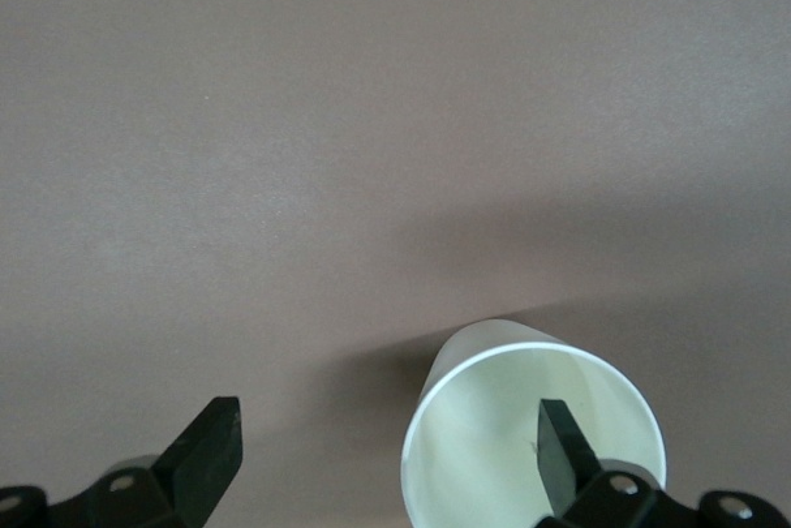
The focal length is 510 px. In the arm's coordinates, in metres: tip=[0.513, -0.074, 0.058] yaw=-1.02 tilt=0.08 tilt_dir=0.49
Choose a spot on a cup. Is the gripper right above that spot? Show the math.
Cup: pixel (497, 485)
Spot straight below the gripper: (397, 373)
Gap right in the image: about 0.041 m
Gap up in the image: about -0.039 m
Image right, in the arm's axes = (cos(yaw), sin(yaw)) = (cos(-1.02), sin(-1.02)) = (0.523, -0.852)
Image up, in the arm's axes = (-sin(yaw), cos(yaw)) = (0.852, 0.523)
Move = gap right * image right + gap up * image up = 0.041 * (0.523, -0.852) + (-0.039) * (0.852, 0.523) = (-0.012, -0.055) m
New position = tip + move = (0.513, -0.074) + (-0.012, -0.055) = (0.501, -0.129) m
Distance to move = sqrt((-0.012)^2 + (-0.055)^2) = 0.056 m
Lined up (within 0.02 m)? 0.056 >= 0.02, so no
